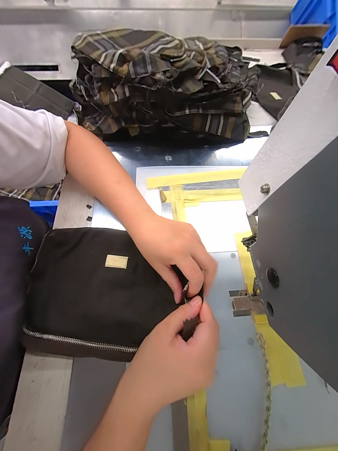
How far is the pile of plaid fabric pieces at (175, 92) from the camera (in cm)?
33.0
